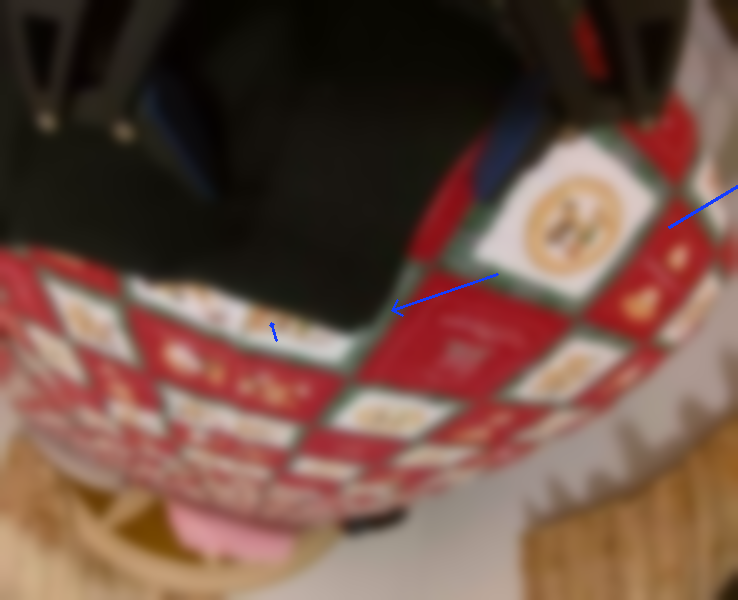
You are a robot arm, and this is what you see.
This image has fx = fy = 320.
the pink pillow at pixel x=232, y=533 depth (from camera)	94.5 cm
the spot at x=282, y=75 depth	7.8 cm
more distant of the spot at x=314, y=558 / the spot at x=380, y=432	the spot at x=314, y=558
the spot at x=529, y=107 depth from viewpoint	6.5 cm
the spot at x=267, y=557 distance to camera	99.4 cm
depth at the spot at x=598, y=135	9.0 cm
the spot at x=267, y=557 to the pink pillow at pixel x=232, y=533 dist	21.2 cm
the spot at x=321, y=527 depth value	140.3 cm
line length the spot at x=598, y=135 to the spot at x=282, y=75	11.8 cm
